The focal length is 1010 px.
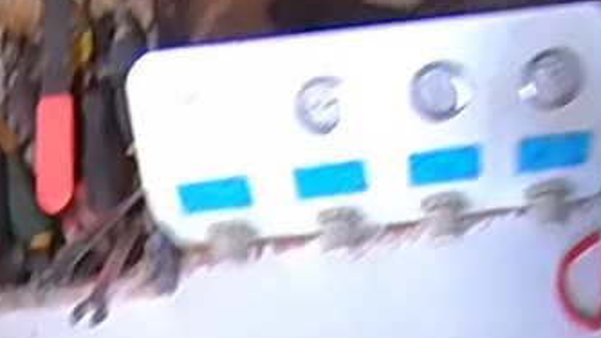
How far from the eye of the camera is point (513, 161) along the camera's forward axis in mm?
811

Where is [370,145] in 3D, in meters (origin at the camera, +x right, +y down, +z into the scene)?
(0.056, -0.019, 0.796)

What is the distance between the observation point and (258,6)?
1.009 m

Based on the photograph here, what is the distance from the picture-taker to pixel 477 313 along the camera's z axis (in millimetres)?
828

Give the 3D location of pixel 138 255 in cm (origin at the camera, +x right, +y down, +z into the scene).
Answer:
(-13.2, 7.1, 84.5)

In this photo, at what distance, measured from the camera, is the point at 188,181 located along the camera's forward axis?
801mm

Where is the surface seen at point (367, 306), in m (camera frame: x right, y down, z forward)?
(0.056, 0.113, 0.840)

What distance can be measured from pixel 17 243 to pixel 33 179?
2.26 inches

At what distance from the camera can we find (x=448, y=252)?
840mm

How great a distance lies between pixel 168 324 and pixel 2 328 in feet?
0.457

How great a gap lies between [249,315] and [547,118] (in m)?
0.294

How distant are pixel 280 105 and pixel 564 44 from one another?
0.733ft

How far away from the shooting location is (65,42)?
0.911 metres

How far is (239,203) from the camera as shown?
32.26 inches

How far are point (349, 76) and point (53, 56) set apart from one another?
291mm

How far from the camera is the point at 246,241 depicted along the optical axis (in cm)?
88.4

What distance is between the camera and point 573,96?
77.3 centimetres

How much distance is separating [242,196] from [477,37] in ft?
0.736
